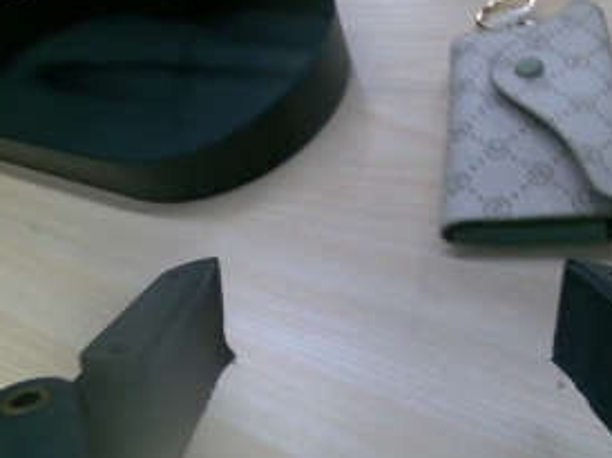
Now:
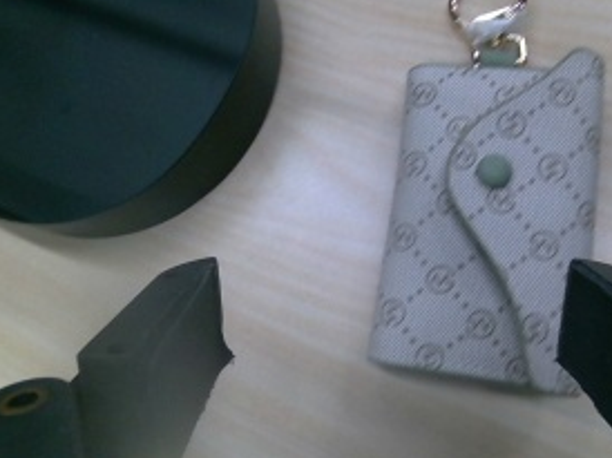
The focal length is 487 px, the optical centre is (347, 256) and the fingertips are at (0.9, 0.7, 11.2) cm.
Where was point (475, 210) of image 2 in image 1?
[518, 91]
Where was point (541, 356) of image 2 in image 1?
[601, 173]
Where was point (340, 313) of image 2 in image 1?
[411, 220]
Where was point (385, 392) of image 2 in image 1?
[459, 276]
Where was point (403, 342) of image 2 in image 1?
[471, 201]
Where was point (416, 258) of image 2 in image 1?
[473, 139]
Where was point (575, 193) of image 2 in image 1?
[600, 73]
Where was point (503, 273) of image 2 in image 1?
[552, 123]
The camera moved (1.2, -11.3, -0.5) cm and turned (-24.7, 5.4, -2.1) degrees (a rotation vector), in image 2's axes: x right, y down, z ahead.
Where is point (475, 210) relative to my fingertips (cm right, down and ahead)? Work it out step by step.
In image 1: (518, 91)
Lens distortion: small
Without the rotation = (518, 91) rotated by (24.7, -5.4, 2.1) degrees = (521, -184)
Parallax in y = -184 - 210 = -394 px
Pixels from centre = -184 - 256 = -440 px
Depth = (focal length · move down - pixels from centre · move ahead) / parallax = (487 · (-11.3) - (-440) · (-0.5)) / (-394) = (-5503.1 - 220) / (-394) = -5723.1 / (-394) = 14.5 cm
Right of the camera = (x - centre x) · depth / focal length = (475 - 347) · 14.5 / 487 = 3.8 cm
Down from the camera = (y - centre y) · depth / focal length = (210 - 256) · 14.5 / 487 = -1.4 cm
From the fingertips = (right, down, depth) - fingertips = (3.8, -1.4, 14.5) - (0.9, 0.7, 11.2) = (2.9, -2.1, 3.3) cm
Between the fingers? no
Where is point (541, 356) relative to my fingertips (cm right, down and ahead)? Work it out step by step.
In image 1: (601, 173)
Lens distortion: small
Without the rotation = (601, 173) rotated by (24.7, -5.4, 2.1) degrees = (592, -55)
Parallax in y = -55 - 356 = -411 px
Pixels from centre = -55 - 256 = -311 px
Depth = (focal length · move down - pixels from centre · move ahead) / parallax = (487 · (-11.3) - (-311) · (-0.5)) / (-411) = (-5503.1 - 155.5) / (-411) = -5658.6 / (-411) = 13.8 cm
Right of the camera = (x - centre x) · depth / focal length = (541 - 347) · 13.8 / 487 = 5.5 cm
Down from the camera = (y - centre y) · depth / focal length = (356 - 256) · 13.8 / 487 = 2.8 cm
From the fingertips = (right, down, depth) - fingertips = (5.5, 2.8, 13.8) - (0.9, 0.7, 11.2) = (4.6, 2.1, 2.6) cm
Between the fingers? no
